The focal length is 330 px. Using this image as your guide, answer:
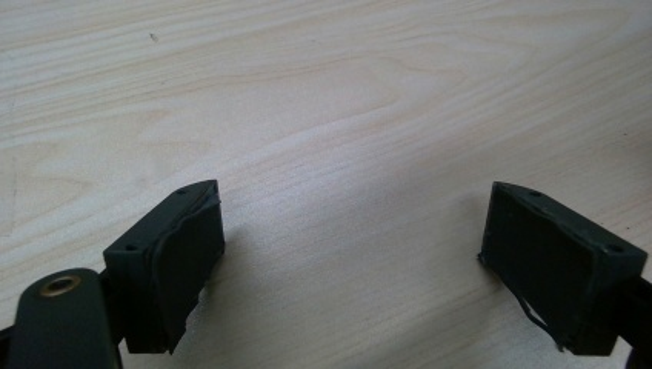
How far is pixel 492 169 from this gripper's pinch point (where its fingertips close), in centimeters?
5.0

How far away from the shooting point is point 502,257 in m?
0.08

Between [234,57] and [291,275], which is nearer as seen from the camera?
[291,275]

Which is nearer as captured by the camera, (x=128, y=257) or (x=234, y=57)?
(x=128, y=257)

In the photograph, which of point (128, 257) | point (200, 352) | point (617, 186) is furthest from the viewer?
point (617, 186)

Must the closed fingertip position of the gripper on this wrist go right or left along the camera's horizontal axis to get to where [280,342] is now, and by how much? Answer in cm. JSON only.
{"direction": "left", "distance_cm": 2.3}

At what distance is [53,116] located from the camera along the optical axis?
124 mm

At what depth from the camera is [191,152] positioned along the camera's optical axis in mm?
117

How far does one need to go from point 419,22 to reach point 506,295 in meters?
0.12

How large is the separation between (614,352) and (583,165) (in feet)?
0.21

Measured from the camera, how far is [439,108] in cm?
12.9

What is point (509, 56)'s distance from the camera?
0.14 meters

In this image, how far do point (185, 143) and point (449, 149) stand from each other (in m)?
0.10

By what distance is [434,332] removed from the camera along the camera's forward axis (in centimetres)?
9.1

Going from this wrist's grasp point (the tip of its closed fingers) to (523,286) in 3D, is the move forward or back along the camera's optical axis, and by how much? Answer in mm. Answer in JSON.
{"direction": "back", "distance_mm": 36}

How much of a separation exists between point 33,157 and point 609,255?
164mm

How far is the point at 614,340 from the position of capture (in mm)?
62

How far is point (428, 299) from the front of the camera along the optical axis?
9.6cm

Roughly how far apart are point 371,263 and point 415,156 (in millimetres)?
42

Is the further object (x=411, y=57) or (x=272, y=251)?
(x=411, y=57)

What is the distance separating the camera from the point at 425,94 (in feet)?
0.43

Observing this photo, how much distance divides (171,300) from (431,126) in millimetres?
102

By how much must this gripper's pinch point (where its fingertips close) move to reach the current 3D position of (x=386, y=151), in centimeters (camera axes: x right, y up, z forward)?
(1.1, 1.8, 0.6)

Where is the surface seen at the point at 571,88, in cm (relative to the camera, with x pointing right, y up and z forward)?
(10.1, 3.9, 13.5)

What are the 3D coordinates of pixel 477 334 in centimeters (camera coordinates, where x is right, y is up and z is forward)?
(4.2, -4.2, 9.1)

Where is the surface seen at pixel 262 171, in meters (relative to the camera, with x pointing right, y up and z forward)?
(-0.021, 0.004, 0.114)

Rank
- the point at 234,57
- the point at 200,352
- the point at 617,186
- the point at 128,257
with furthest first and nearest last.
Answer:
1. the point at 234,57
2. the point at 617,186
3. the point at 200,352
4. the point at 128,257
